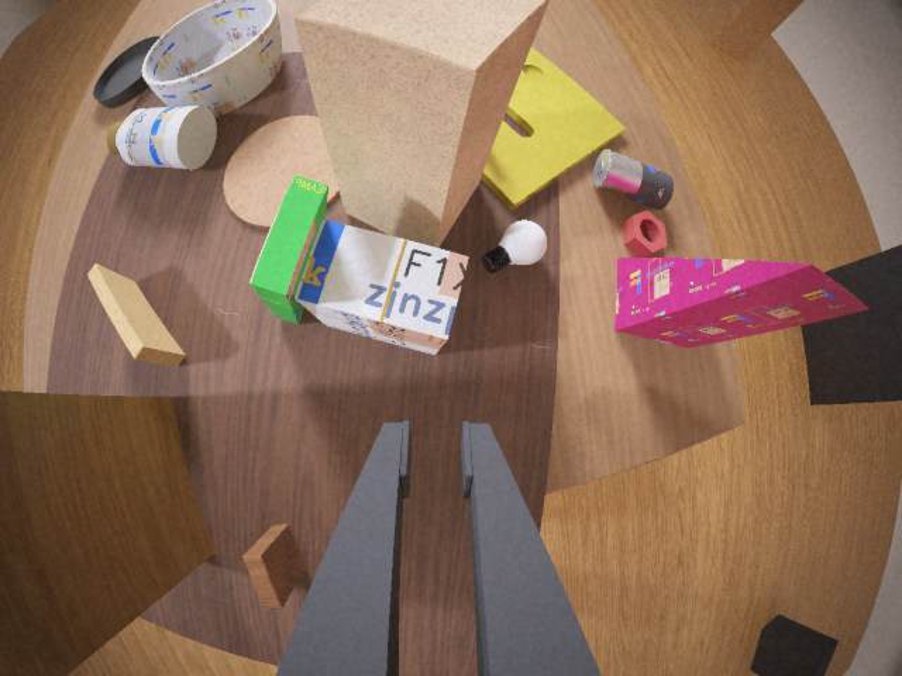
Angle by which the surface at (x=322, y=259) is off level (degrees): 0
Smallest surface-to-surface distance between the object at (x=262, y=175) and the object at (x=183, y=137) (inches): 1.0
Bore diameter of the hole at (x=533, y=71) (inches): 0.8
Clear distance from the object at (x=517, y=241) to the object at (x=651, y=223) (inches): 3.0
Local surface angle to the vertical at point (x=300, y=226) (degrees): 75
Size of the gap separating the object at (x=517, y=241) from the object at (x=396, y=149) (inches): 1.1
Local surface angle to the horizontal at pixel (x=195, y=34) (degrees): 85
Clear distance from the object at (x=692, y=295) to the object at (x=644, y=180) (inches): 2.0
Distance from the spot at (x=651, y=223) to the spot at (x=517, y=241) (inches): 4.9
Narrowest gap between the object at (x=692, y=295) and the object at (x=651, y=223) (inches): 0.2
